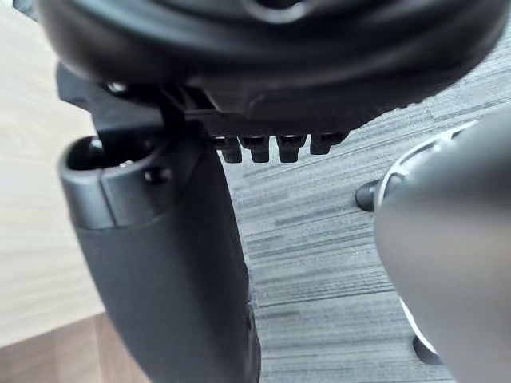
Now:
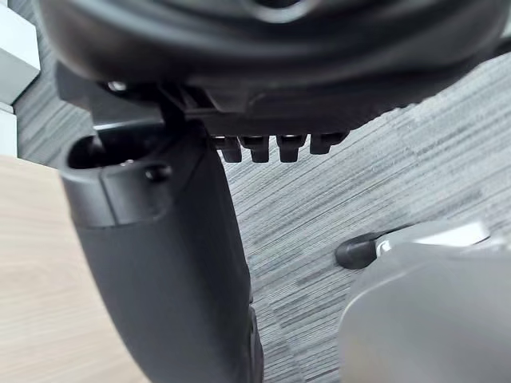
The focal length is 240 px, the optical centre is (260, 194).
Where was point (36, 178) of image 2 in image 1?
[16, 35]
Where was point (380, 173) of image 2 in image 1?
[390, 132]
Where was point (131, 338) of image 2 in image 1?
on the gripper
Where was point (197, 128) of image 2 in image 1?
on the gripper
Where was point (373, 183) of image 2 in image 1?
[380, 140]
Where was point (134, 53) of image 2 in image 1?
on the gripper
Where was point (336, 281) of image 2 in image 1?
[313, 228]
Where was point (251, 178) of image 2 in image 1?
hidden
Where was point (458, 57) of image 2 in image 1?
on the gripper
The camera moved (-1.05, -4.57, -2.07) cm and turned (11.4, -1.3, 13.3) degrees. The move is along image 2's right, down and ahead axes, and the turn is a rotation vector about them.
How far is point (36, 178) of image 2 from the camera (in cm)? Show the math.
In image 1: (16, 35)
Lens distortion: too large to triangulate
Estimated depth ≈ 37.3 cm
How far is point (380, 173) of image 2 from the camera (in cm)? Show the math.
In image 1: (390, 132)
Lens distortion: small
Without the rotation = (390, 132) rotated by (-11.4, 1.3, -13.3) degrees = (380, 153)
Parallax in y = 153 - 173 = -20 px
Pixels from centre = 153 - 194 = -41 px
Depth = (focal length × move down - pixels from centre × move ahead) / parallax = (240 × (-4.57) - (-41) × (-2.07)) / (-20) = (-1096.8 - 84.87) / (-20) = -1181.67 / (-20) = 59.1 cm
